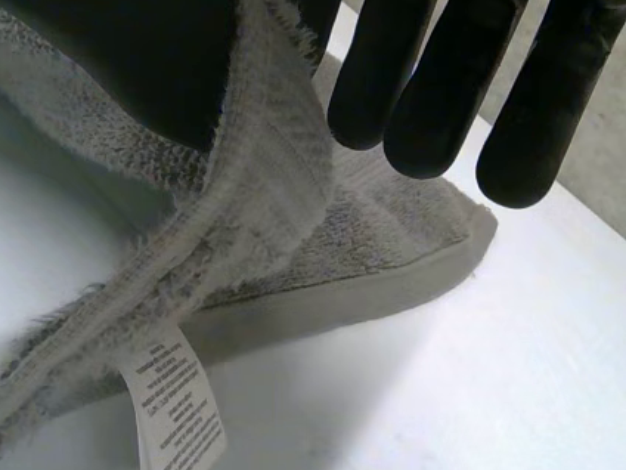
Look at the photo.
### how far away is the spot at pixel (604, 71) from the camera in this shot
Measure in metres.
Along the camera's viewing axis, the spot at pixel (604, 71) is 0.597 m out.

### how far away is the spot at pixel (495, 110) from the camera in this shot
Measure in metres.
Along the camera's viewing axis, the spot at pixel (495, 110) is 0.667 m out.

### how far away is the spot at pixel (625, 84) from the camera in this shot
Measure in metres.
Along the camera's viewing axis, the spot at pixel (625, 84) is 0.591 m out.

### how far away is the spot at pixel (591, 331) from the camera in this shot
Measure in metres.
Along the camera's viewing axis, the spot at pixel (591, 331) is 0.474 m out.

